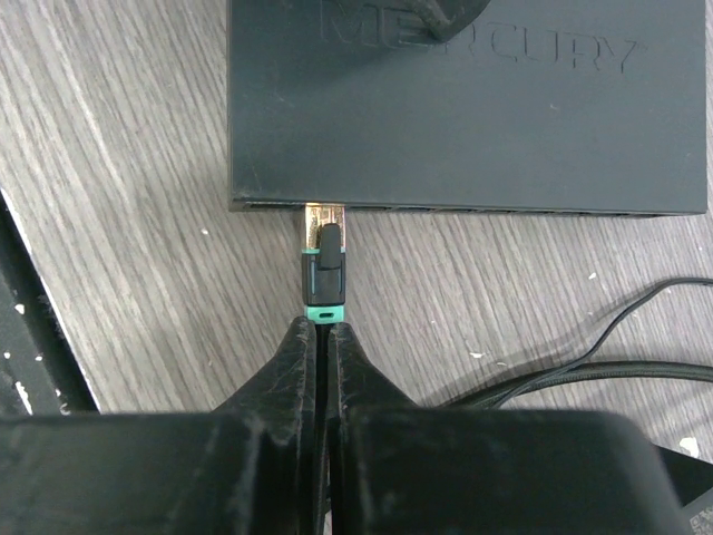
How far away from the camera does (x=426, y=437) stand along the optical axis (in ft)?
0.110

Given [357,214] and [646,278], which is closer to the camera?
[357,214]

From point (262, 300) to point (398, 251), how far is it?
4.8cm

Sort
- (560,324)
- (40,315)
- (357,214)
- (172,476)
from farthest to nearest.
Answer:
(560,324)
(357,214)
(40,315)
(172,476)

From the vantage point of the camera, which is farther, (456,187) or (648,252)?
(648,252)

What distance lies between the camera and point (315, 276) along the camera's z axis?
13.6cm

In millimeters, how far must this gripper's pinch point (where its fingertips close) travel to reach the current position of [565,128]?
98

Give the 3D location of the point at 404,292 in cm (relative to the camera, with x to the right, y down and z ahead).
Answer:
(1.6, 0.8, 16.2)

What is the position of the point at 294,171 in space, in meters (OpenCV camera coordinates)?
(-0.016, -0.025, 0.127)

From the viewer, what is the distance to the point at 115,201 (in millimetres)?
136

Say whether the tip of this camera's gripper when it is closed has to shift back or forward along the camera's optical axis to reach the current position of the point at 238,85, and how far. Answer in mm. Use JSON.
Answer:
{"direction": "back", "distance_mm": 26}

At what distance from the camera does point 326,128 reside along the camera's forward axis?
0.426 feet

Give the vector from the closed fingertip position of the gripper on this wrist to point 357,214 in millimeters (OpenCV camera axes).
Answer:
(10, -37, 8)

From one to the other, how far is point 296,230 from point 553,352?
10.4 cm

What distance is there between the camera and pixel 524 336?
6.89 inches

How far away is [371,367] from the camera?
10.1 cm

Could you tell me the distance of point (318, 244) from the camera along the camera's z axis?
0.136m

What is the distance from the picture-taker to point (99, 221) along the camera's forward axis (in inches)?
5.29

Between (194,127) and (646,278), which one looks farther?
(646,278)

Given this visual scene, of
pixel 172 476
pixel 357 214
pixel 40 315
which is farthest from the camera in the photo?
pixel 357 214

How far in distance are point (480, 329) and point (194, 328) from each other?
0.096m

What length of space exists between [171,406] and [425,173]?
100 mm

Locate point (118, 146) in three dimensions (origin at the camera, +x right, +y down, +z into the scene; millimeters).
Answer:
(-69, -35, 136)

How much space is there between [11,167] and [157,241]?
0.142 ft

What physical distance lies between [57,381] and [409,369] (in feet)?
0.349

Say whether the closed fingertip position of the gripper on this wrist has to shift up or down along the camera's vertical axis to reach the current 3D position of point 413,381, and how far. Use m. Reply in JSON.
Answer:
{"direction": "down", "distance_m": 0.018}

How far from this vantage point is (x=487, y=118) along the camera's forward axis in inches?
5.67
